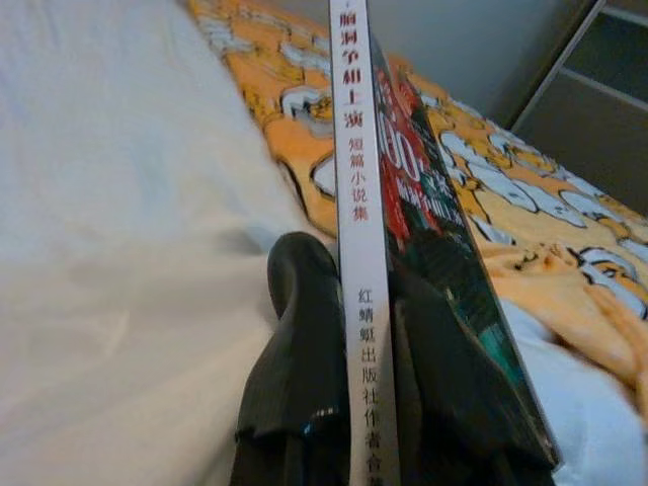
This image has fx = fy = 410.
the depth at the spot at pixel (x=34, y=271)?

about 21.1 cm

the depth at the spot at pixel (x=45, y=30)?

about 48.4 cm

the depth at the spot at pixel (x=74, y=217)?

about 25.5 cm

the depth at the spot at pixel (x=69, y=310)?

about 19.6 cm

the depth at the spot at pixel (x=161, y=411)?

about 17.6 cm

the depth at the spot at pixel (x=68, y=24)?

about 52.8 cm

